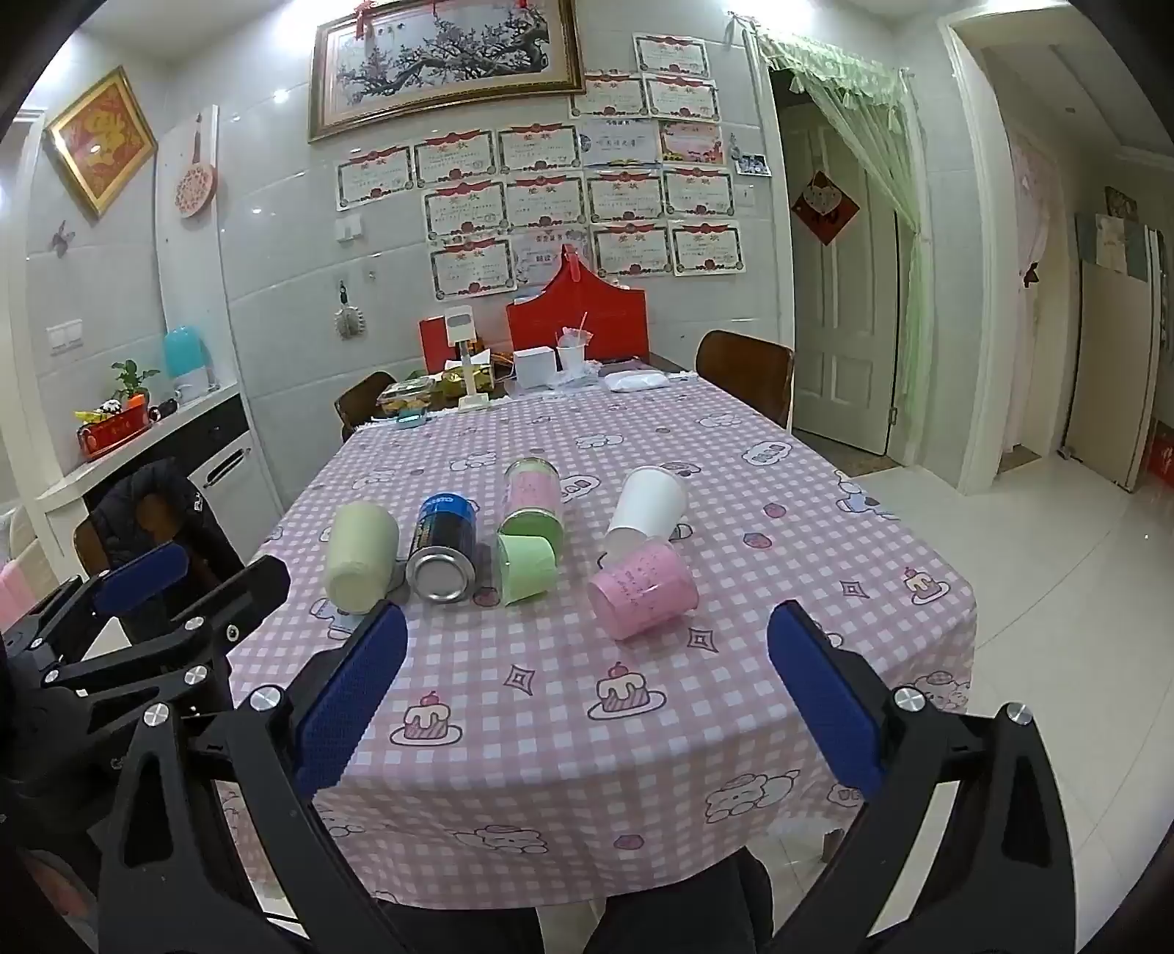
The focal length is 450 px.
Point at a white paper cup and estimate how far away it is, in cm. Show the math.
Pixel: (644, 512)
Opposite edges: (615, 510), (672, 530)
Span in the image = sqrt((672 - 615)**2 + (530 - 510)**2) = 60 px
True span ~ 5.7 cm
Distance = focal length * true span / span in the image = 450 * 5.7 / 60 = 42.8 cm
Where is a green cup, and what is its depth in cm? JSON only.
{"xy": [525, 569], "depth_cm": 37.6}
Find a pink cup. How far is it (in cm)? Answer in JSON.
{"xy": [644, 591], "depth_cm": 32.5}
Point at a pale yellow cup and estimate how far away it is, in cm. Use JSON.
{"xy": [362, 556], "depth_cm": 37.8}
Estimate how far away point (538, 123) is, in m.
1.166
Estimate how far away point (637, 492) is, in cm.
43.8
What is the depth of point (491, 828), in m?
0.258
